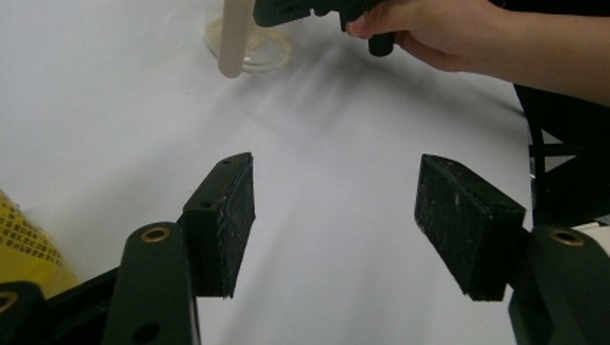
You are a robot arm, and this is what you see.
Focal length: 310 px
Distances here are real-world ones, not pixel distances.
<question>Distance of the point at 415,115 relative to the point at 107,291?</question>
<answer>29.0 centimetres</answer>
<question>Any idea how far the point at 81,200 is from the point at 110,262?</question>
<answer>4.1 centimetres</answer>
<question>The point at 107,291 is less than 10 centimetres from camera, true?</question>
<answer>yes</answer>
<question>The point at 164,17 and the point at 110,262: which of them is farther from the lens?</question>
<answer>the point at 164,17</answer>
